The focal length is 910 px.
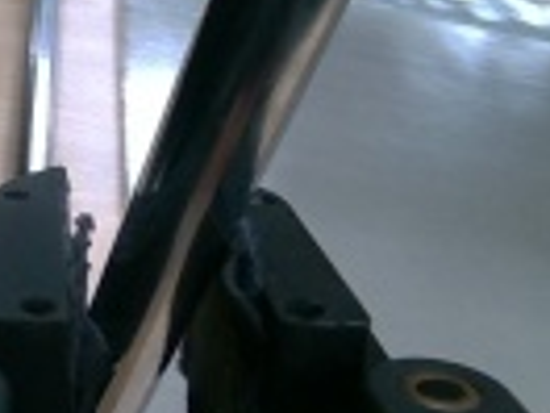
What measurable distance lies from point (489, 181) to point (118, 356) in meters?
0.21

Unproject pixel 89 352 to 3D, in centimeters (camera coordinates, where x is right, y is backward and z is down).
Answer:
(-1.7, -8.1, 1.3)

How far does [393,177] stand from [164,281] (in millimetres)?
193

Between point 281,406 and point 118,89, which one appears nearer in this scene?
point 281,406

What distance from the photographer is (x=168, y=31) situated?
0.29m

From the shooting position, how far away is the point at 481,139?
1.005 ft

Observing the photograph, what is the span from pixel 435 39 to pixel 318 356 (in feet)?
0.93

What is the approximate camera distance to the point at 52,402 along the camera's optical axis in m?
0.08

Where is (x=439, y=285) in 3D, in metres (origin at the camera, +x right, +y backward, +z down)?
(0.039, -0.244, 0.020)

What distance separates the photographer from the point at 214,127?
80 mm

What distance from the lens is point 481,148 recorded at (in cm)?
30.2

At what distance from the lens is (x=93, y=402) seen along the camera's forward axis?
81mm

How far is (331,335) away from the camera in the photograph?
0.08 meters

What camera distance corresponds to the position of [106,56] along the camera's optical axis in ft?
0.89

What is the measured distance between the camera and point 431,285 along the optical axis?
243 millimetres

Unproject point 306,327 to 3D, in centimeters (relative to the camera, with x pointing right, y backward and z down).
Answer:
(0.2, -8.0, 1.0)

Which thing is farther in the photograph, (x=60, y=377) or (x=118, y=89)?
(x=118, y=89)

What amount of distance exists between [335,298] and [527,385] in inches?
6.11

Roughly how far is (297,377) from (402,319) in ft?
0.49

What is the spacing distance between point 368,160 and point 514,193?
45 millimetres
